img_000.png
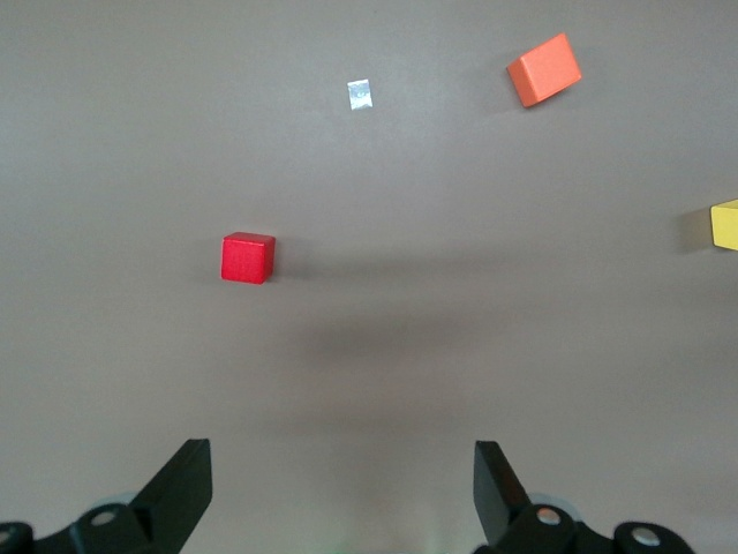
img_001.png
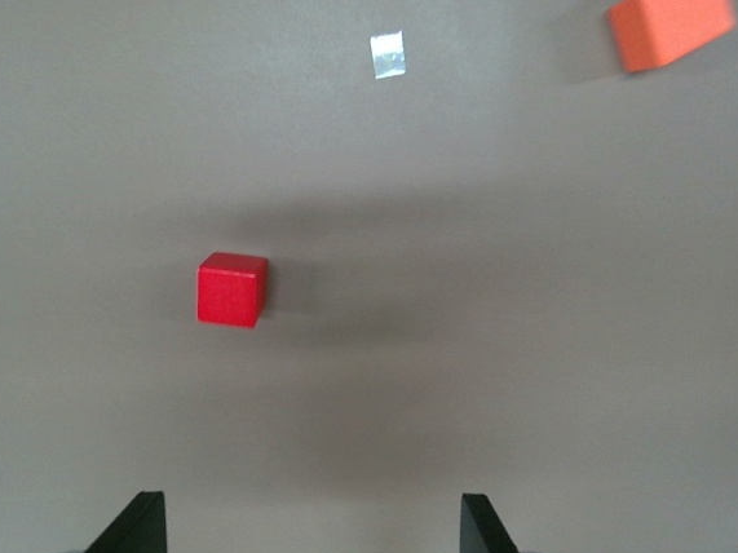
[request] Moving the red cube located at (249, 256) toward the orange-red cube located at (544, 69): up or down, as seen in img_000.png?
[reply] up
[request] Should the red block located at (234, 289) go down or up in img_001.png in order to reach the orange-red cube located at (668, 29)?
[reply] up
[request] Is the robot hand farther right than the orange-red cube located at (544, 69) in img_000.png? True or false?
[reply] False.
